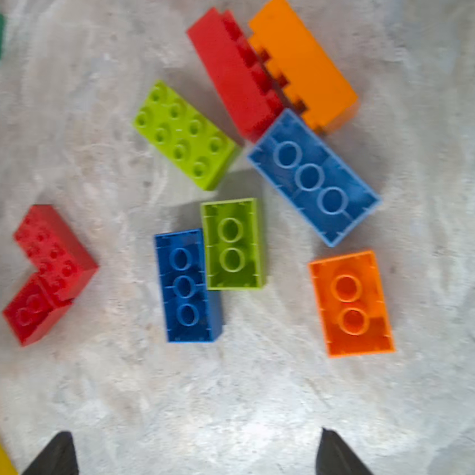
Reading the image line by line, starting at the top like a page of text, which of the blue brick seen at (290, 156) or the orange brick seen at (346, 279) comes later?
the orange brick
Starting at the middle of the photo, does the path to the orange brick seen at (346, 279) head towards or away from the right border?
towards
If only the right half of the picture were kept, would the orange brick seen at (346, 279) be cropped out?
no
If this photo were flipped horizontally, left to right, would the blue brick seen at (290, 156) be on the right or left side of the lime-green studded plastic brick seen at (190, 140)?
left
